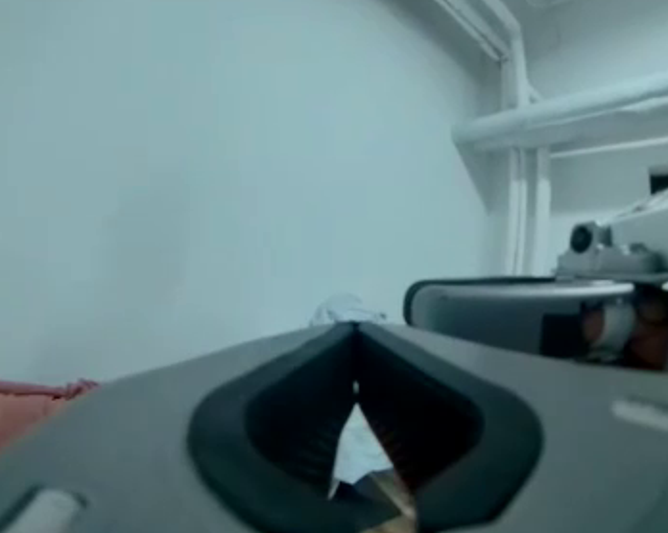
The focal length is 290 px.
When the surface at (298, 6) and the surface at (110, 114) are compared by camera distance, the farther is the surface at (298, 6).
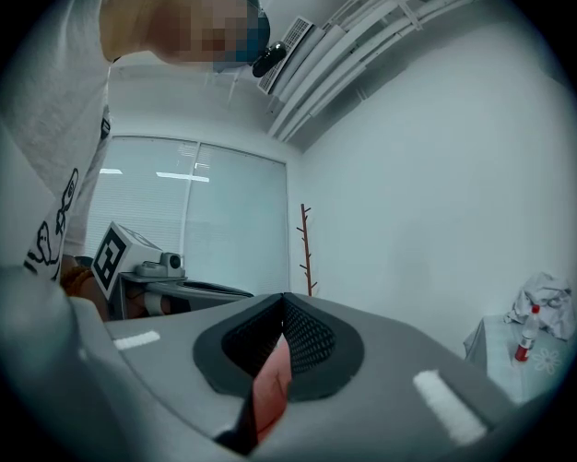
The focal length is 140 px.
When the surface at (291, 155) and the surface at (259, 282) are compared by camera distance, the farther is the surface at (291, 155).
